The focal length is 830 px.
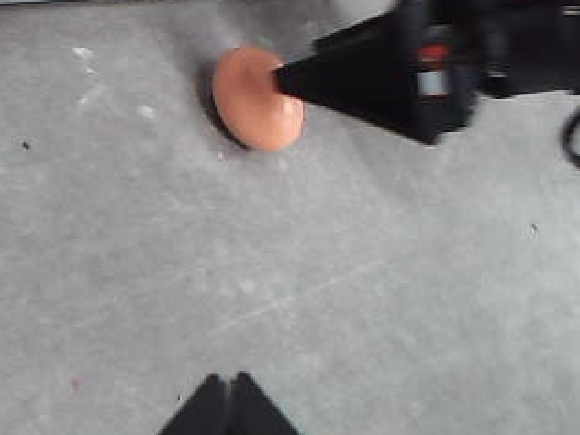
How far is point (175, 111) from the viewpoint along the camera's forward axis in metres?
0.43

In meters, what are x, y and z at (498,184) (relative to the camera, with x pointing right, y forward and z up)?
(0.139, 0.570, 0.022)

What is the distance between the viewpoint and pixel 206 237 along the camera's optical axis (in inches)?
15.89

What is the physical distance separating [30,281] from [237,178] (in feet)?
0.44

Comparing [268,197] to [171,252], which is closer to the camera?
[171,252]

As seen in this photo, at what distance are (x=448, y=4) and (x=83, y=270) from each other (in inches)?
8.08

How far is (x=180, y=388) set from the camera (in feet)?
1.17

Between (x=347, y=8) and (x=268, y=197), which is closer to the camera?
(x=268, y=197)

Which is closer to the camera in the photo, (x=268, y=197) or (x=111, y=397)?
(x=111, y=397)

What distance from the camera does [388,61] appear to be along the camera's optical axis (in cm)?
39.2

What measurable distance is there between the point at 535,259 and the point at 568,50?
0.22 meters

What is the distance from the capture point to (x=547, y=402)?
0.49m

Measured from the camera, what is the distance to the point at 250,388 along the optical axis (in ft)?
0.37

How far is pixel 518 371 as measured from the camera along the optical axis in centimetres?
49.2

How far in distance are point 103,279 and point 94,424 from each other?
2.50 inches

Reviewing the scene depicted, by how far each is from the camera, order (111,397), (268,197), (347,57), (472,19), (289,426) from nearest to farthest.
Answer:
(289,426)
(111,397)
(472,19)
(347,57)
(268,197)

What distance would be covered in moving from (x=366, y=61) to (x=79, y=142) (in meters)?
0.14

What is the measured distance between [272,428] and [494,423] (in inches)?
15.17

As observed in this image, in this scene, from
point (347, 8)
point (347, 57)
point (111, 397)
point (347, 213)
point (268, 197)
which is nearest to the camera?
point (111, 397)

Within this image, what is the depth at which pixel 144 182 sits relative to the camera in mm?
397

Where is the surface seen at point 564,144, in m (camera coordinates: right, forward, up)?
(0.204, 0.639, 0.055)

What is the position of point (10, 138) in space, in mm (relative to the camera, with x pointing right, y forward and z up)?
(-125, 364, 35)

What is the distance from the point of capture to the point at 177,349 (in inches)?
14.35
